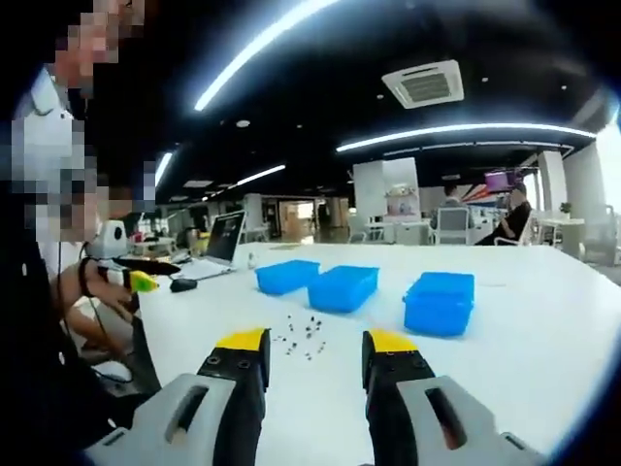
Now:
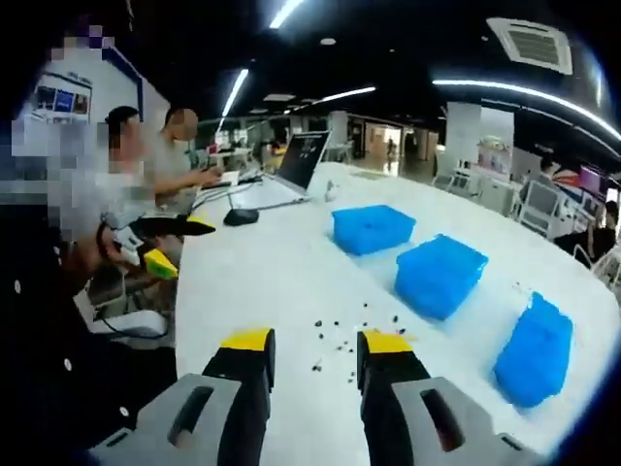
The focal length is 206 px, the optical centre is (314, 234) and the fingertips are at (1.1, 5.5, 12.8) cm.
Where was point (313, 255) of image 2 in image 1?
[246, 301]
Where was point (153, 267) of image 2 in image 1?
[137, 282]
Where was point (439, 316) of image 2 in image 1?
[346, 310]
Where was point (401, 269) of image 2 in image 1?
[310, 291]
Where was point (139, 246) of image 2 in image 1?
[123, 269]
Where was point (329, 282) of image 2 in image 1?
[261, 312]
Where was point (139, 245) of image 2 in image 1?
[123, 268]
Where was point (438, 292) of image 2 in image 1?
[342, 297]
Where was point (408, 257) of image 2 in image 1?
[313, 280]
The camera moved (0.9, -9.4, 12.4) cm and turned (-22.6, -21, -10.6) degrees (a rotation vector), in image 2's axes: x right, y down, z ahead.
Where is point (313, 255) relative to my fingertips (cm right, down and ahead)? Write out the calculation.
Match in image 1: (246, 301)
Lens distortion: too large to triangulate
Estimated depth: about 39.6 cm
Right of the camera = (x - centre x) * depth / focal length = (313 - 314) * 39.6 / 206 = -0.2 cm
Down from the camera = (y - centre y) * depth / focal length = (255 - 234) * 39.6 / 206 = 4.0 cm
From the fingertips = (right, down, depth) - fingertips = (-0.2, 4.0, 39.6) - (1.1, 5.5, 12.8) = (-1.3, -1.5, 26.8) cm
Between the fingers? no
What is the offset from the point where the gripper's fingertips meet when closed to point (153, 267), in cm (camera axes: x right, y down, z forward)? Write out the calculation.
Match in image 1: (137, 282)
Lens distortion: too large to triangulate
Estimated depth: about 17.9 cm
Right of the camera: about -18.4 cm
Down from the camera: about 3.7 cm
From the fingertips = (right, down, depth) - fingertips = (-18.4, 3.7, 17.9) - (1.1, 5.5, 12.8) = (-19.5, -1.8, 5.1) cm
Between the fingers? no
